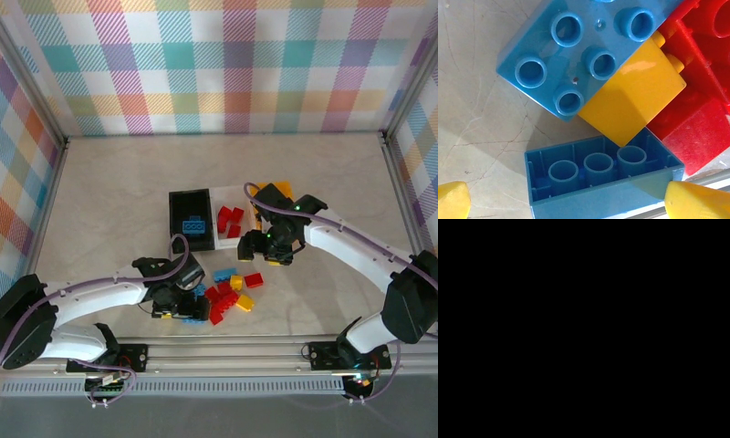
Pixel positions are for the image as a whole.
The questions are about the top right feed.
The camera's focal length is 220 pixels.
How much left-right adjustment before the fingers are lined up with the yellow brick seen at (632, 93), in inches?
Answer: 1.0 in to the right, approximately.
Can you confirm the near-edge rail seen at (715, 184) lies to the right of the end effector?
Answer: yes
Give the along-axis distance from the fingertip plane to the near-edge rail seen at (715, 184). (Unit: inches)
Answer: The near-edge rail seen at (715, 184) is 1.9 in ahead.
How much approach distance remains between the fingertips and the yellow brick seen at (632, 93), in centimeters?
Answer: It's 1.0 cm.
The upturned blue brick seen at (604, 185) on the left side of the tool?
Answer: no
